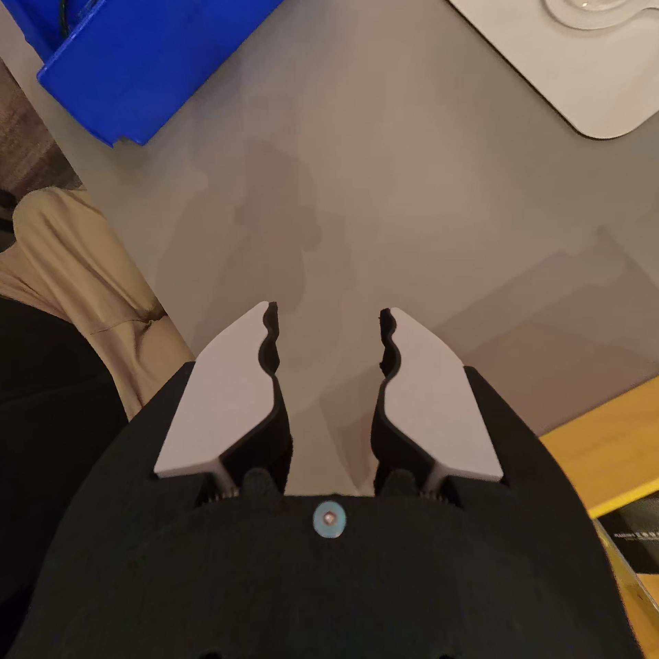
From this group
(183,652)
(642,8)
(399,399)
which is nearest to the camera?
(183,652)

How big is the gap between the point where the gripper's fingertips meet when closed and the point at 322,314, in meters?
0.14

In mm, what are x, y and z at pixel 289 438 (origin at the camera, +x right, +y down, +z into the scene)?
(-40, 110, 279)

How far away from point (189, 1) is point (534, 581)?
0.40 m

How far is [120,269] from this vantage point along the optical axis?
0.37 metres

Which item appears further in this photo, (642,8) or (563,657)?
(642,8)

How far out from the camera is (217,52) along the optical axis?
28.3cm

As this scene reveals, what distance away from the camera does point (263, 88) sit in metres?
0.29

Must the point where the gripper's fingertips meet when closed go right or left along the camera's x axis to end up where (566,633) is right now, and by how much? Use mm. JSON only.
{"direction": "right", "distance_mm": 32}

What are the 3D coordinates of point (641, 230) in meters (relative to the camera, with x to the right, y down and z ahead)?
(0.255, -0.081, 0.226)

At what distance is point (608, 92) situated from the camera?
227 millimetres

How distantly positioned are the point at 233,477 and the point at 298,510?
0.072 ft

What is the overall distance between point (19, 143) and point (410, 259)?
1.94m

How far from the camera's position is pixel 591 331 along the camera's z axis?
0.23 m

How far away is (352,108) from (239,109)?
4.77 inches

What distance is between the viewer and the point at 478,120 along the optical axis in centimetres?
24.9

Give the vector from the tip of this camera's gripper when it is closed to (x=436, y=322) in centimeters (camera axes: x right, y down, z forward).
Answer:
(9.9, 0.4, 11.4)

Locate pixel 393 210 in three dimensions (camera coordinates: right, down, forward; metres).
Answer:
(0.062, -0.114, 0.264)

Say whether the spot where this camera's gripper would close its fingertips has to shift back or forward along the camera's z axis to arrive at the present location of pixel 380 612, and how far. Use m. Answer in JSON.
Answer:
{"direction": "back", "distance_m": 0.104}

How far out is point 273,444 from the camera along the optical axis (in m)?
0.07

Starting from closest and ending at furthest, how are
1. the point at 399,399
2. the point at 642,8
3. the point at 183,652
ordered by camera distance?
the point at 183,652 < the point at 399,399 < the point at 642,8

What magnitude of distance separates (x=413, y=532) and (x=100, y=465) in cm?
6.6

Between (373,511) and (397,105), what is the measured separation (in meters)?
0.33

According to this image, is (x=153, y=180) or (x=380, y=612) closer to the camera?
(x=380, y=612)

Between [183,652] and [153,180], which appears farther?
[153,180]

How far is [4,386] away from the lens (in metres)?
0.24

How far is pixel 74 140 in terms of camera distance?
33.5 cm
